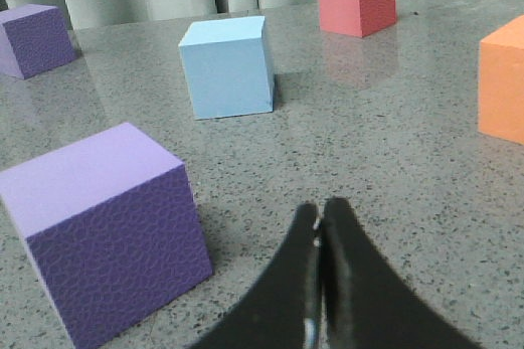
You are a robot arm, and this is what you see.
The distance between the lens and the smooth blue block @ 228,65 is 36.3 cm.
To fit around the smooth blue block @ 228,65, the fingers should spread 6.4 cm.
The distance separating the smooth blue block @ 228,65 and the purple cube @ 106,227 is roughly 19.1 cm.
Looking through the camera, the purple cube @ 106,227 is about 18.9 cm away.
